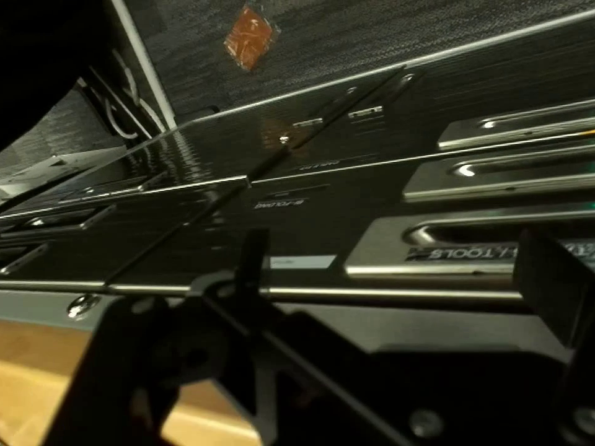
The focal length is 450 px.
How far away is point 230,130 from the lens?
0.844 metres

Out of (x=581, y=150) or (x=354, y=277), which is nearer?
(x=354, y=277)

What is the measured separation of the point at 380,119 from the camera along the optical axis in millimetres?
544

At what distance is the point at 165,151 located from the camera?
86.3 centimetres

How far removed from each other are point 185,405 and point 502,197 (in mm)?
204

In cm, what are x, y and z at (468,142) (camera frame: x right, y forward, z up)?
(13.6, 35.8, 6.4)

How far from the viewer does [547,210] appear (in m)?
0.236

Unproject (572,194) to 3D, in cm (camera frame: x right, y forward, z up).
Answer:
(14.9, 24.2, 1.5)

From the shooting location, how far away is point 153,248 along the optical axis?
385 mm

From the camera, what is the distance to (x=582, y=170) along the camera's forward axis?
25.8cm

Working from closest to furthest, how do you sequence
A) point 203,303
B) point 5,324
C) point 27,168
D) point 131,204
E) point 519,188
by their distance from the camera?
point 203,303, point 519,188, point 5,324, point 131,204, point 27,168

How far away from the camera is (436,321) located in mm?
196

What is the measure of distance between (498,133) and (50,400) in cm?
35.3

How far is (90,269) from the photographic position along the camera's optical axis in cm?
38.3

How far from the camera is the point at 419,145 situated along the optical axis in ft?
1.312

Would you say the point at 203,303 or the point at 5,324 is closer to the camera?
the point at 203,303

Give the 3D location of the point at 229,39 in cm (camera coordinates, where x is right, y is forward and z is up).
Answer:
(-19.0, 127.9, 51.3)

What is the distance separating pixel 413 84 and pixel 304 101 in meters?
0.257

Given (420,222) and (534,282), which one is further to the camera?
(420,222)

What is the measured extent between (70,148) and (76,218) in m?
1.540

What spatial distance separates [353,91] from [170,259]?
1.795 ft

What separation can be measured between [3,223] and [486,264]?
0.741m

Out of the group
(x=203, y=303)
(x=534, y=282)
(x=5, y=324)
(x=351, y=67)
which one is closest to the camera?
(x=203, y=303)
